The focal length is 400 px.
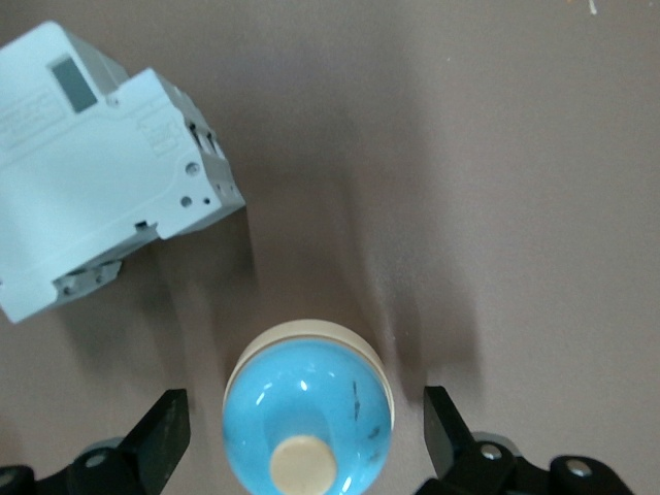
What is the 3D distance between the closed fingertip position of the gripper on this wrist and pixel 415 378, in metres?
0.045

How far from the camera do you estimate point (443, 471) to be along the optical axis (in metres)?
0.120

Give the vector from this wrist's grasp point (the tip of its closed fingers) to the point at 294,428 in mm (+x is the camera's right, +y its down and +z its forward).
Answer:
(-1, -6, -45)

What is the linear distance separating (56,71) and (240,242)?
7.4 cm

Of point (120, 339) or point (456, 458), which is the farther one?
point (120, 339)

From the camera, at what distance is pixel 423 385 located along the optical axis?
157 millimetres

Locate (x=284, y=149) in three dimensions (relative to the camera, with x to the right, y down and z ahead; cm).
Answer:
(-1.8, -3.6, 14.5)

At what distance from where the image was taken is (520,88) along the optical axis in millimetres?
143

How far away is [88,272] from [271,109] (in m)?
0.082

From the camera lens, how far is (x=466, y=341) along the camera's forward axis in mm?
155

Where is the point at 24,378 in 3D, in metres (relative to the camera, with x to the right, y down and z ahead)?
(-0.120, 0.051, 0.154)

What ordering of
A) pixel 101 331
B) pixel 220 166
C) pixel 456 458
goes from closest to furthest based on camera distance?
pixel 456 458 → pixel 220 166 → pixel 101 331

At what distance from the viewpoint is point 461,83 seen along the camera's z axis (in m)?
0.143

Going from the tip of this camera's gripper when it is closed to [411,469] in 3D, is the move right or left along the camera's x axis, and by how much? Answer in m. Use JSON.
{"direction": "right", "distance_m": 0.043}

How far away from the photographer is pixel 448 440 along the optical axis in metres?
0.116

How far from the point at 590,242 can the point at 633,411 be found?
7.2 cm

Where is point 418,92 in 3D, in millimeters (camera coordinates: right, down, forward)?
(31, -56, 143)

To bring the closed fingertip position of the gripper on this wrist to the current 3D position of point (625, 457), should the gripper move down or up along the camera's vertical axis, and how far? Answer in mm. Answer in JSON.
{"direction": "down", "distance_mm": 25}

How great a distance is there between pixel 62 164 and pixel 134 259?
1.84 inches

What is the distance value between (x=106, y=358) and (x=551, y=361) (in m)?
0.174

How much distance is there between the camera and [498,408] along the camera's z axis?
158mm

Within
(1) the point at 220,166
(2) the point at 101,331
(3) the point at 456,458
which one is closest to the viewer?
(3) the point at 456,458

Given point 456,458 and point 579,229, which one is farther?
point 579,229

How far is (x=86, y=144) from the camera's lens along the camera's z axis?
11.0cm

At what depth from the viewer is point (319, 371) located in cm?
12.6

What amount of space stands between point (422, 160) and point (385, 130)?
1.7cm
